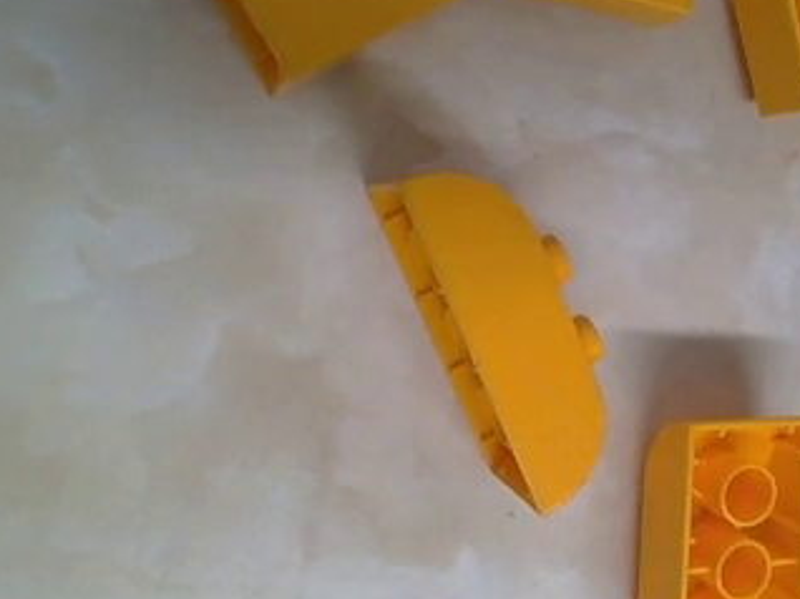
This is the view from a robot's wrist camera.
est. length of the yellow curved brick at (x=484, y=278) - 2.3 inches
the yellow curved brick at (x=484, y=278) distance from lens - 6.5 inches
